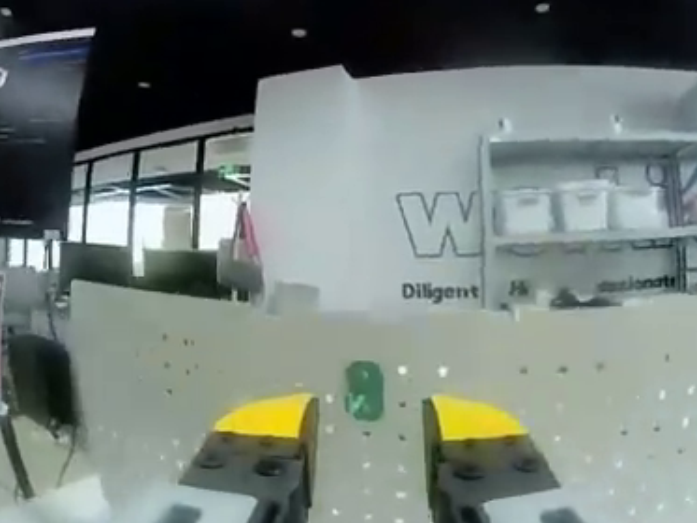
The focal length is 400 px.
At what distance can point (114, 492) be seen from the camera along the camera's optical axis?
362 millimetres

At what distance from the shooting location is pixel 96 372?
0.354 meters

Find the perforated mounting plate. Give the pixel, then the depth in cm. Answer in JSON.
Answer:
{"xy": [641, 389], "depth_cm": 19.9}

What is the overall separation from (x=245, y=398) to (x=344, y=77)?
2894 millimetres

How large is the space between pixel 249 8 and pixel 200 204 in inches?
89.33

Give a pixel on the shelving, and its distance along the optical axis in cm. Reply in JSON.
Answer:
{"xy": [595, 223], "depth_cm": 178.6}

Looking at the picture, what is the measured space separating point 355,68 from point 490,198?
156.5 cm

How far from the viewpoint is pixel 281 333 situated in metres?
0.277

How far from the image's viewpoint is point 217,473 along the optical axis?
69mm

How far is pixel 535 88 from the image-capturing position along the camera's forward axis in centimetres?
242.6

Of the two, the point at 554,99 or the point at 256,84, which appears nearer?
the point at 554,99

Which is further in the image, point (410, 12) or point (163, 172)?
point (163, 172)

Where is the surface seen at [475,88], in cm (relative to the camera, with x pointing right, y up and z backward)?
(92.3, 123.7, -256.2)

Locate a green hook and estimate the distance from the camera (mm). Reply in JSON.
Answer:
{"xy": [363, 389], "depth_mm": 258}

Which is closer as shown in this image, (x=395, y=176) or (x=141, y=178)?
(x=395, y=176)

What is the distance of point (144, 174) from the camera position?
14.010ft

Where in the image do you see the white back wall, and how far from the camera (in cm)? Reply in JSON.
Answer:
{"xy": [376, 155], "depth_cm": 277.1}

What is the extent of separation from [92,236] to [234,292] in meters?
3.240

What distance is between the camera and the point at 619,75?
7.248 ft

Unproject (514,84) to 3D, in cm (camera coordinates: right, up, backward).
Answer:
(120.8, 125.4, -247.4)

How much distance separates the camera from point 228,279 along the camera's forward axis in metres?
2.770
